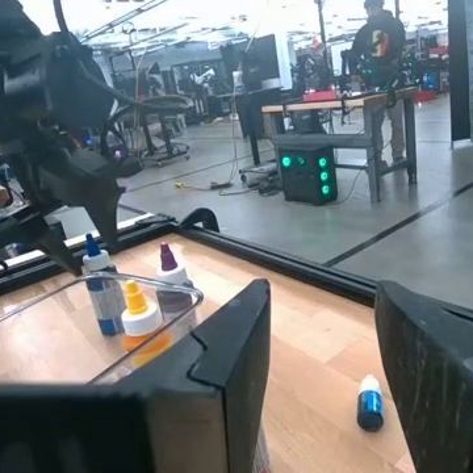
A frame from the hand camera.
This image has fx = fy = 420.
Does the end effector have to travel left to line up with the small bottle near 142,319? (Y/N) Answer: Y
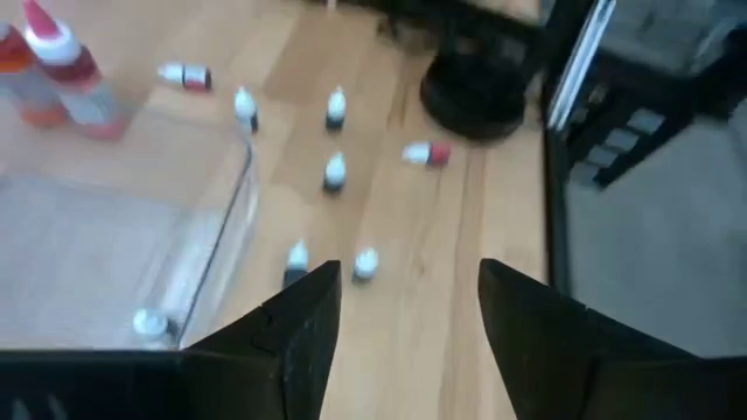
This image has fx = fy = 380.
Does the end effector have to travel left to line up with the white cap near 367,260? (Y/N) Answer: Y
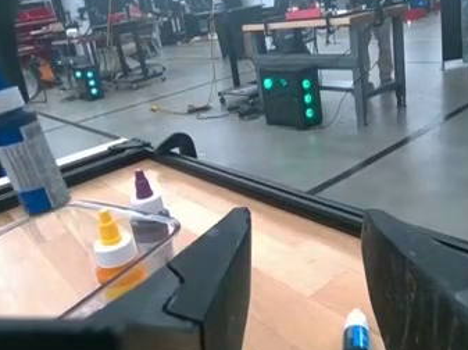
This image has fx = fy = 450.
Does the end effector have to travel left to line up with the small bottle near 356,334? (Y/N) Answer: N
